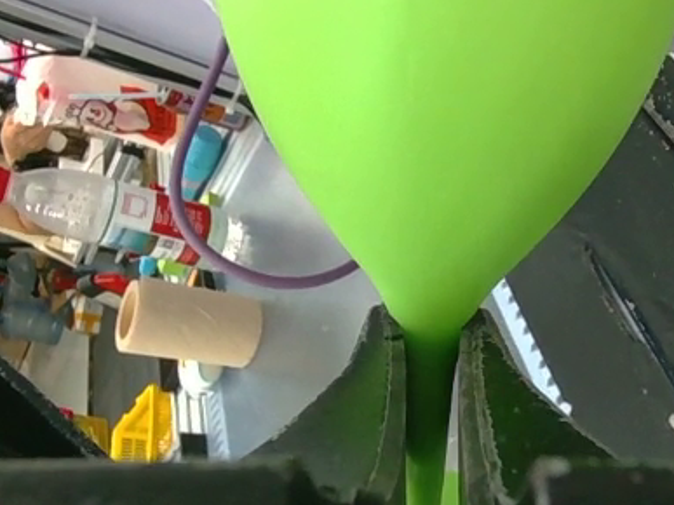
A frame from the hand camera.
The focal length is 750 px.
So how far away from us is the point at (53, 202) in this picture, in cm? 70 cm
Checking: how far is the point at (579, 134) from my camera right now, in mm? 102 mm
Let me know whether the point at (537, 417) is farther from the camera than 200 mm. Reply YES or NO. NO
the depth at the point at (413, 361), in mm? 115 mm
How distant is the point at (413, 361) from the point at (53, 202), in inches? 25 in
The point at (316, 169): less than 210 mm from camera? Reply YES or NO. YES
